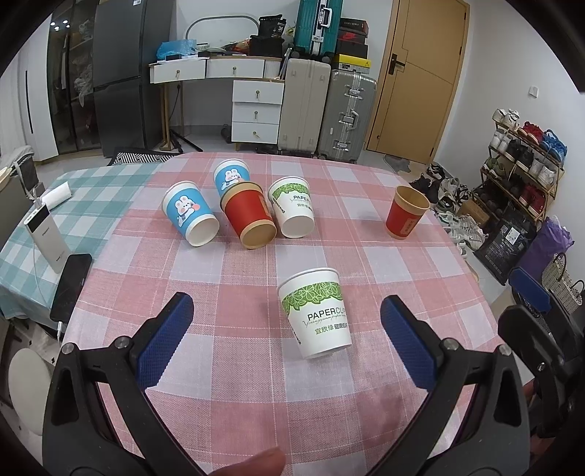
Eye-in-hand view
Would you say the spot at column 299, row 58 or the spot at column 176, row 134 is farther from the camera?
It's the spot at column 176, row 134.

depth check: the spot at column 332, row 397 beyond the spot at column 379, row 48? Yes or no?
no

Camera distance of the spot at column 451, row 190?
Estimated at 1.70 m.

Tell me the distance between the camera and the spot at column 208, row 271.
Around 0.29 m.

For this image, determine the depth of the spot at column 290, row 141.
1.61 m.

